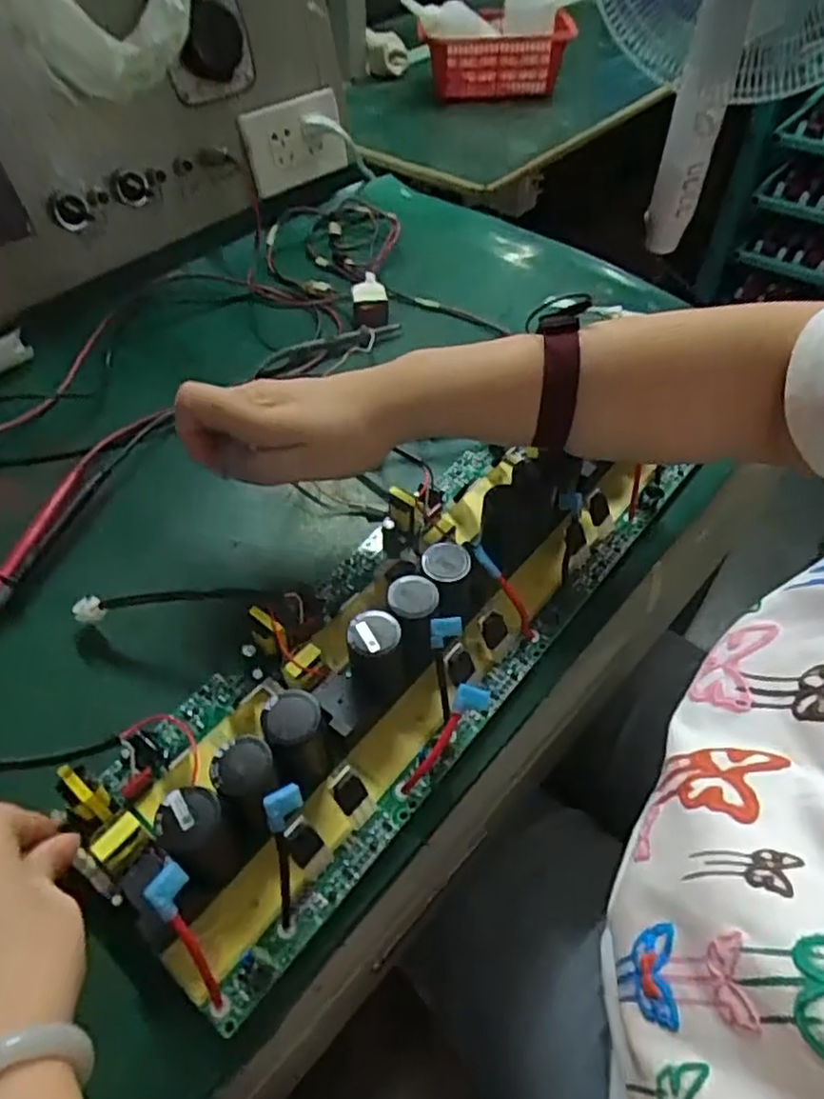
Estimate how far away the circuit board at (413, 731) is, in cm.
39.9
